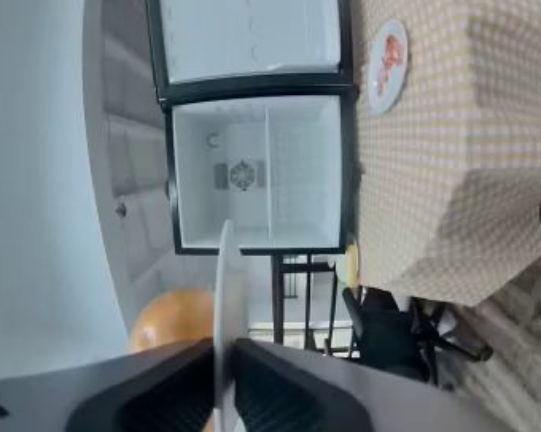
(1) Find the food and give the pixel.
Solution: (392, 56)
